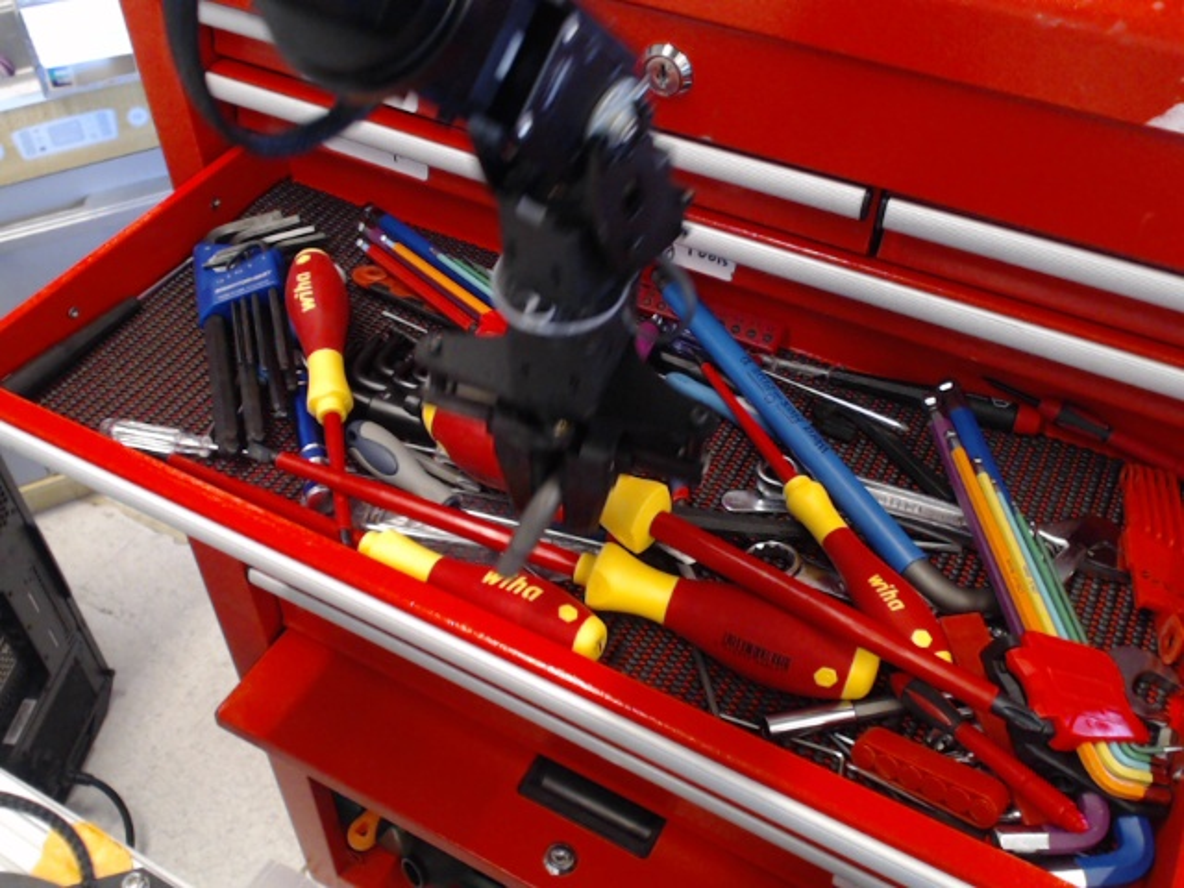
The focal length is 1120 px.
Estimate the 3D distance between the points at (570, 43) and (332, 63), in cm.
5.9
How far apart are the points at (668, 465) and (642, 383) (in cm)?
2.8
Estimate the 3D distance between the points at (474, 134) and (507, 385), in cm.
9.4
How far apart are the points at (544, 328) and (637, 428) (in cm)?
5.3
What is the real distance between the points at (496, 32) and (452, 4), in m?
0.03
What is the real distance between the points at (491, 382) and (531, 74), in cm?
13.8
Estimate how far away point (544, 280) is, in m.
0.32
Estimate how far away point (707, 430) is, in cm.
35.1
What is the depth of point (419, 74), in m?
0.20
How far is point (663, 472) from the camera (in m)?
0.37
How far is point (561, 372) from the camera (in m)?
0.34
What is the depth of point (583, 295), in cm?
31.2
